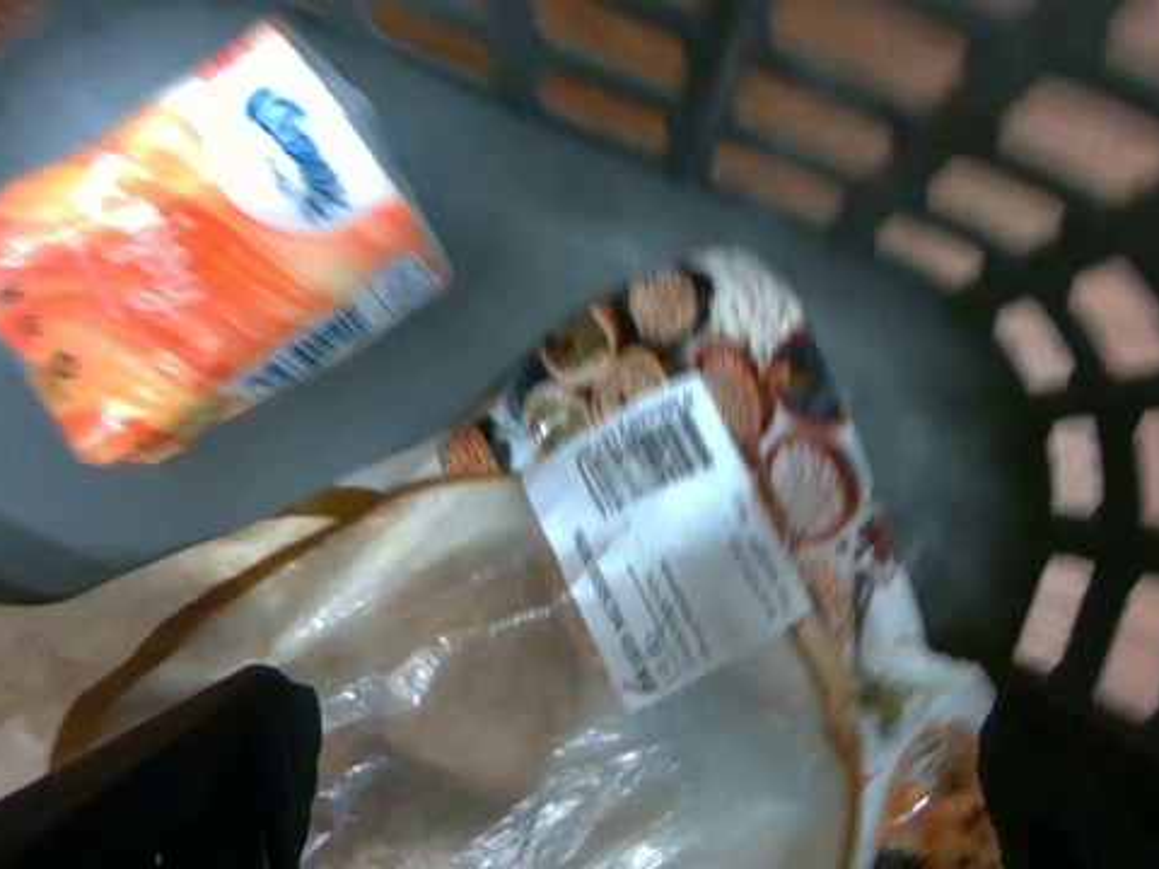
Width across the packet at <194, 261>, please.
2.9 in
